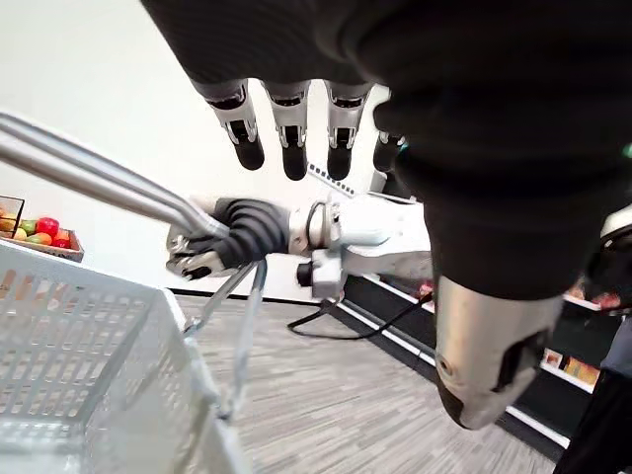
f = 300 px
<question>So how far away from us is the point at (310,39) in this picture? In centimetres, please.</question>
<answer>Estimated at 7 cm.</answer>
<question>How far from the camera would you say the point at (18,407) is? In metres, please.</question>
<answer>That's 0.28 m.</answer>
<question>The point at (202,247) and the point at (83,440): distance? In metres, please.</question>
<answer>roughly 0.25 m</answer>
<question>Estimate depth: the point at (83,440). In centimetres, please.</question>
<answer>Estimated at 30 cm.</answer>
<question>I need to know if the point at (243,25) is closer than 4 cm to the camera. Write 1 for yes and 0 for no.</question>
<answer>0</answer>
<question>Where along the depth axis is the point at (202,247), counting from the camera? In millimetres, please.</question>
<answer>Close to 251 mm.</answer>
